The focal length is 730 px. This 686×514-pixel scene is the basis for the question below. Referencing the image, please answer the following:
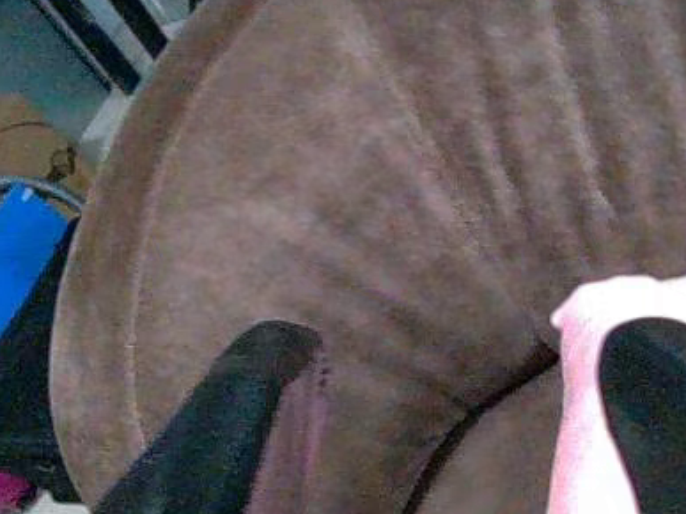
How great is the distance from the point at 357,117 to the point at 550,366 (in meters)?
0.253

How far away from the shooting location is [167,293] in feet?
1.648

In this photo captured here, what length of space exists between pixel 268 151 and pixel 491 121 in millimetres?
147

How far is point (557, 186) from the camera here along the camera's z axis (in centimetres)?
46.6

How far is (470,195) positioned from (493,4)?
0.122 meters

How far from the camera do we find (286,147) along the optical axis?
490mm

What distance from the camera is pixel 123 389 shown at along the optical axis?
1.692ft

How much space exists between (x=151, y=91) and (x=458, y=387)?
1.001 feet

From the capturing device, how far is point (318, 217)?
19.74 inches

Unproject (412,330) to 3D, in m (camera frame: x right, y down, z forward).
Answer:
(0.050, 0.054, 0.519)

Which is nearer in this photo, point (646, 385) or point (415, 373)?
point (646, 385)

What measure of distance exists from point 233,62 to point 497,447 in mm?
335

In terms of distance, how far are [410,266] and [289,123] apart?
0.418 feet

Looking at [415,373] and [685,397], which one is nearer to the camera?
[685,397]

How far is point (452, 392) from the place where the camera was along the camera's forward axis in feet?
1.793

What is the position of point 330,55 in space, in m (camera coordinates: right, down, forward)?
(-0.007, -0.127, 0.472)

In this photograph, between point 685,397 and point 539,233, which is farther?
point 539,233

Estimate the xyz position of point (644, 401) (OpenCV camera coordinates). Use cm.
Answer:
(3.8, 1.8, 8.8)

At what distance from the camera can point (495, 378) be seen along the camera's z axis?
0.552m

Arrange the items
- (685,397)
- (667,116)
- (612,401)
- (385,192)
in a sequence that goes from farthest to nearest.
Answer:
(385,192), (667,116), (612,401), (685,397)

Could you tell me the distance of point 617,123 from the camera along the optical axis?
43.5cm

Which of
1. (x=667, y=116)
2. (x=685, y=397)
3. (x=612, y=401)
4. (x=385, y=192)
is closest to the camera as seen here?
(x=685, y=397)

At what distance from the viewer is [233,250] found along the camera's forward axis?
1.644 ft
